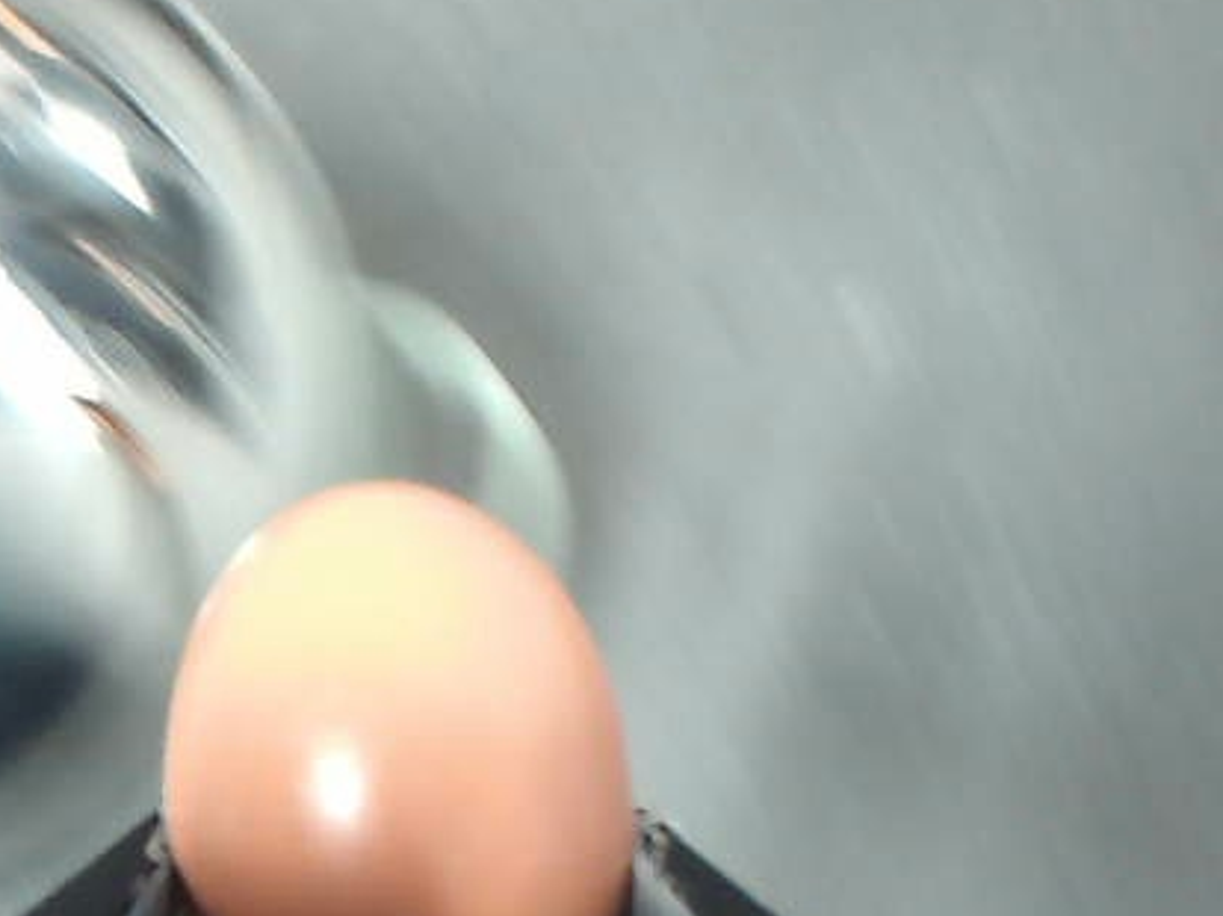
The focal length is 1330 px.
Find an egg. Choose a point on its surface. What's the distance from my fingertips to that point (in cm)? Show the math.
Where the fingertips would meet: pixel (418, 847), depth ≈ 13.4 cm
Egg: pixel (400, 787), depth ≈ 10.4 cm
Forward = object depth - fingertip depth = 10.4 - 13.4 = -3.0 cm
Right of the fingertips ≈ -0.1 cm
Down from the fingertips ≈ -1.1 cm
Straight-line distance = sqrt(forward^2 + right^2 + down^2) = sqrt((-3.0)^2 + (-0.1)^2 + (-1.1)^2) = 3.2 cm
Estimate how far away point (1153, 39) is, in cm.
39.5
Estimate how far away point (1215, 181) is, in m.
0.376
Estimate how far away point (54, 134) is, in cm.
26.5
